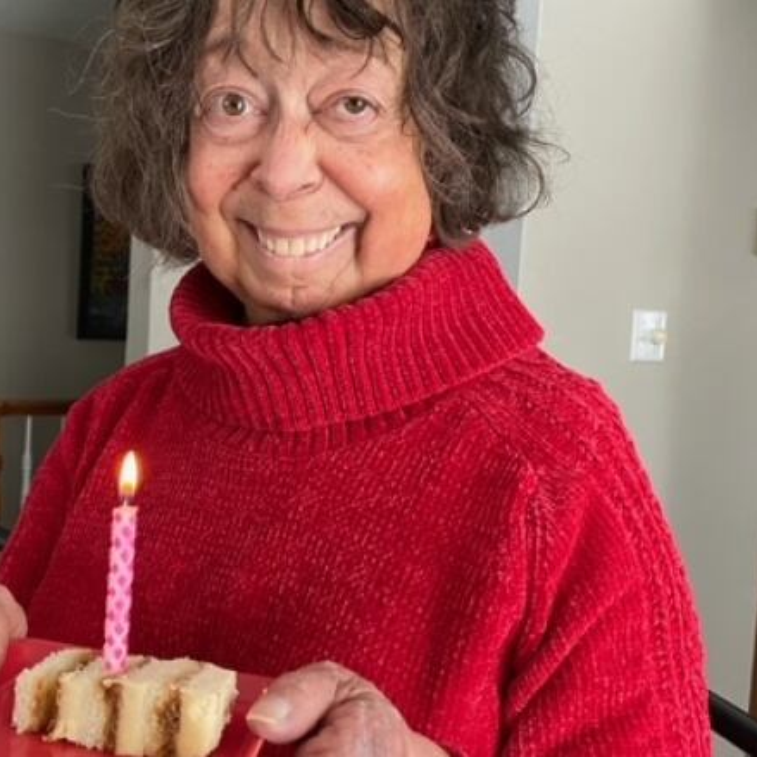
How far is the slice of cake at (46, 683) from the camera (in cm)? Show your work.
Opposite edges: (75, 647), (16, 732)
True size ≈ 5.0 cm
Apparent size = √((75 - 16)² + (732 - 647)²) = 103 px
Focal length ≈ 1070 px
Depth = focal length × true size / apparent size = 1070 × 5.0 / 103 = 51.9 cm
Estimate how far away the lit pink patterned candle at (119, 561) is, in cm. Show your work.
Opposite edges: (127, 451), (115, 675)
True size ≈ 10.3 cm
Apparent size = √((127 - 115)² + (675 - 451)²) = 224 px
Depth = focal length × true size / apparent size = 1070 × 10.3 / 224 = 49.2 cm
